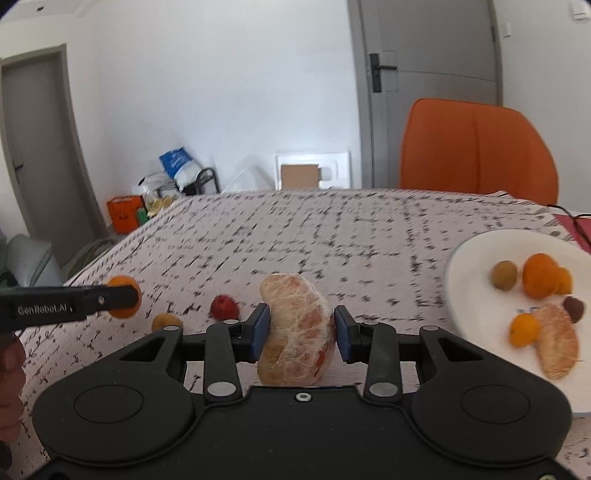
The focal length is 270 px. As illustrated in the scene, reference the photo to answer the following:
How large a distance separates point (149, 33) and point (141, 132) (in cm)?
83.2

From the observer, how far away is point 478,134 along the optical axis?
577 millimetres

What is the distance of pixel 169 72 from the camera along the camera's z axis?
1533 millimetres

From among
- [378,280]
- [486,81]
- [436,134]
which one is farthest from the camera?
[486,81]

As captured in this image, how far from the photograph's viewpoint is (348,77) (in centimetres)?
135.4

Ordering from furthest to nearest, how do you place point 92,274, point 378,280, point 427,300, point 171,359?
1. point 92,274
2. point 378,280
3. point 427,300
4. point 171,359

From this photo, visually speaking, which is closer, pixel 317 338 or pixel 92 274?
pixel 317 338

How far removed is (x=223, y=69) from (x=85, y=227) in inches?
76.63

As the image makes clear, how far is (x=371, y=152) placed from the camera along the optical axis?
153.9cm

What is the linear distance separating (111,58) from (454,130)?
256.3 centimetres

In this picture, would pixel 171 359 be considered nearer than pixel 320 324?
Yes

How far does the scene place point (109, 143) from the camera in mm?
1944

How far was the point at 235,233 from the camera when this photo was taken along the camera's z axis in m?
0.362

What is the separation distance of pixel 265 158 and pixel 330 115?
1.678 feet

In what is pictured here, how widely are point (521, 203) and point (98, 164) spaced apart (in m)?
2.968

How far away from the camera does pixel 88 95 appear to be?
1658 mm

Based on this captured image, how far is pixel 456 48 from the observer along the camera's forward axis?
1076 millimetres

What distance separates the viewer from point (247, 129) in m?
1.663

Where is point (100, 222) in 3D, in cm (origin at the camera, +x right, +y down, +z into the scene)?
(-195.6, -20.8, 213.3)

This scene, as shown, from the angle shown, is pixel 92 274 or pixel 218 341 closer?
pixel 218 341

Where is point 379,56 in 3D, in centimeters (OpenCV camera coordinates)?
(42.4, -104.6, 123.6)

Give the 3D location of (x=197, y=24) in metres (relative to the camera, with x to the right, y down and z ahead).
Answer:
(-0.716, -1.480, 1.309)

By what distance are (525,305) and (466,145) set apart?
55.1cm
